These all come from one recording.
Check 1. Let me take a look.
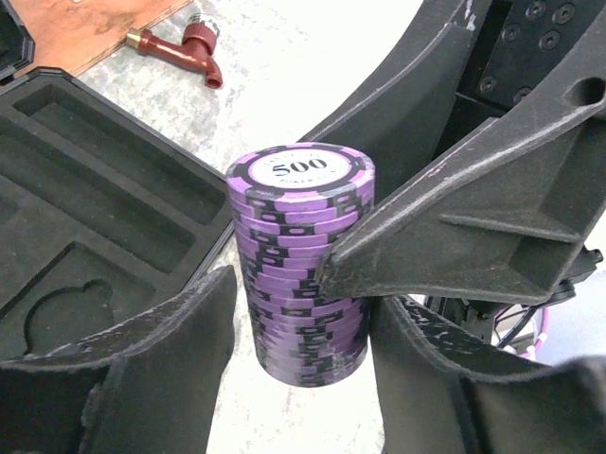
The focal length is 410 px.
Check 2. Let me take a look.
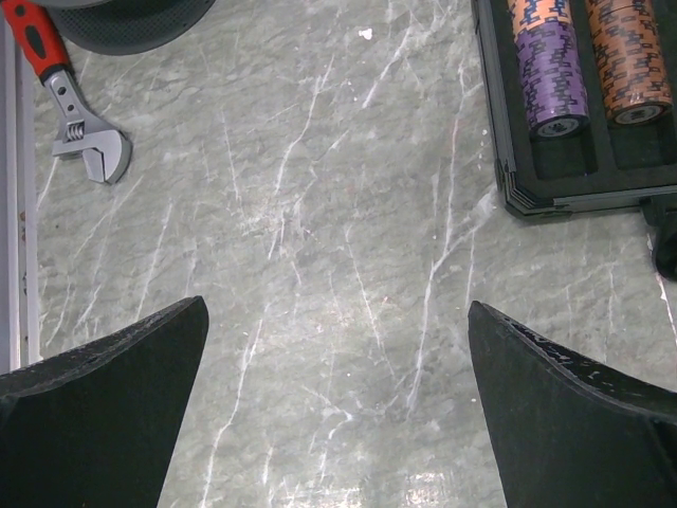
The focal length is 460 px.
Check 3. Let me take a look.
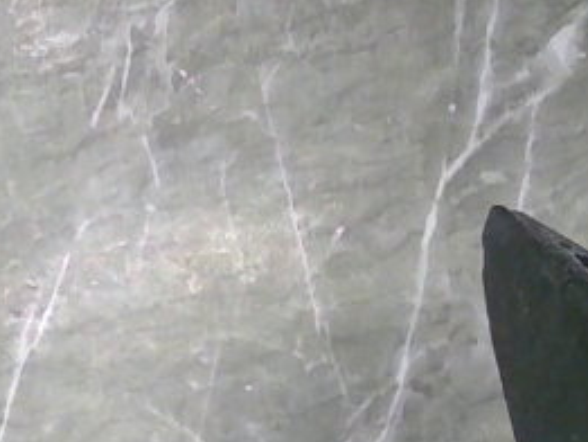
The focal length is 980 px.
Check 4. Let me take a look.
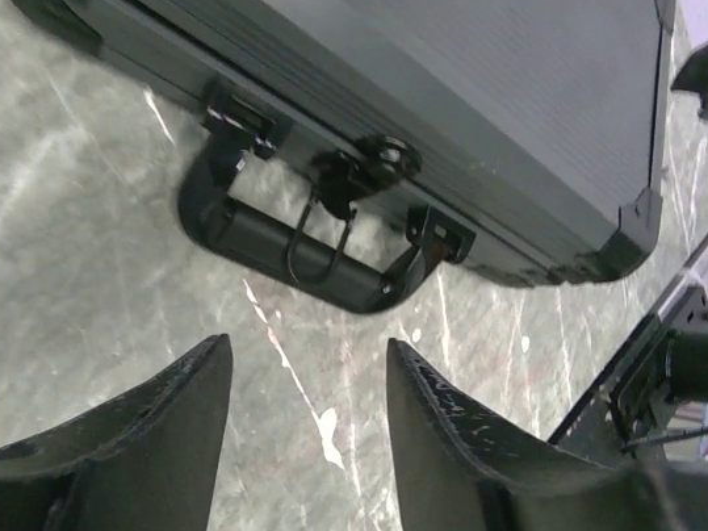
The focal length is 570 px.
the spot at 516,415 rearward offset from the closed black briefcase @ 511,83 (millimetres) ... 141
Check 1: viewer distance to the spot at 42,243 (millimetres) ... 277
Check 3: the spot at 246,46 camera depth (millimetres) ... 366
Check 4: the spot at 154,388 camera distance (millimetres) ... 101
